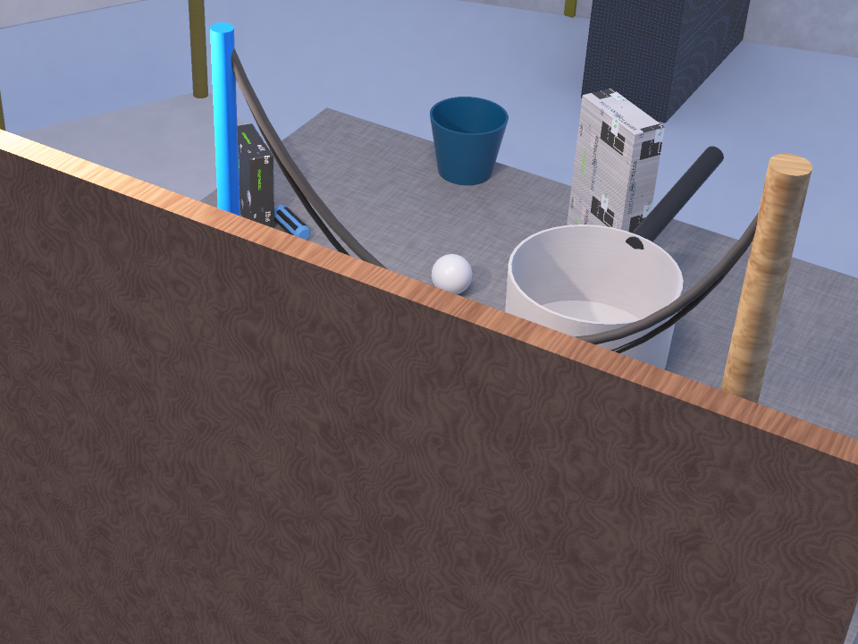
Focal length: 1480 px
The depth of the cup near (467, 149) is 1.7m.
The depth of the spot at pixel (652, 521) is 0.9m.
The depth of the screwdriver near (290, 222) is 1.6m.
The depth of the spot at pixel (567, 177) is 3.5m.
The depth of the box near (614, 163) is 1.6m.
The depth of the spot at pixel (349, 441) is 1.0m.
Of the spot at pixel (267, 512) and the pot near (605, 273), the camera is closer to the spot at pixel (267, 512).
